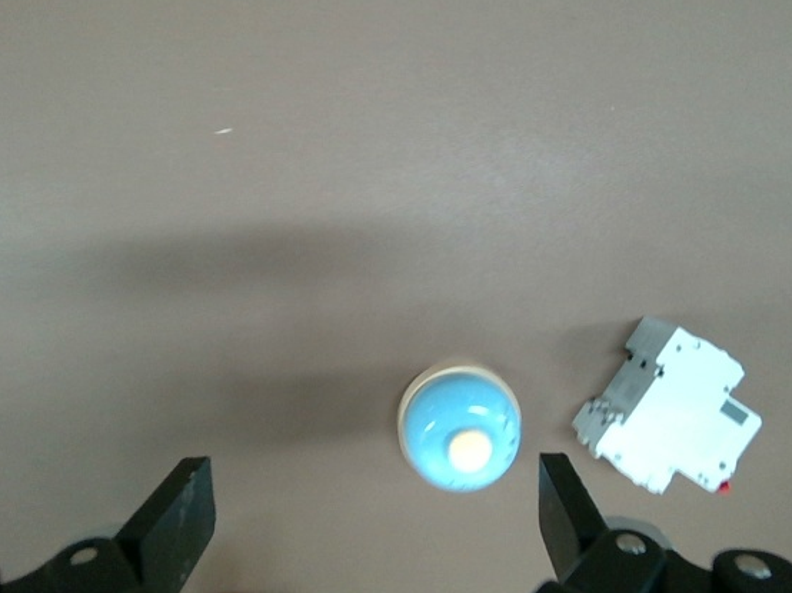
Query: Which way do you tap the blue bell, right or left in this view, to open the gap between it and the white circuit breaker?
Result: Left.
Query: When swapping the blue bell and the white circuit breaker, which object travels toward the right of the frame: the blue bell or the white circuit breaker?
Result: The blue bell.
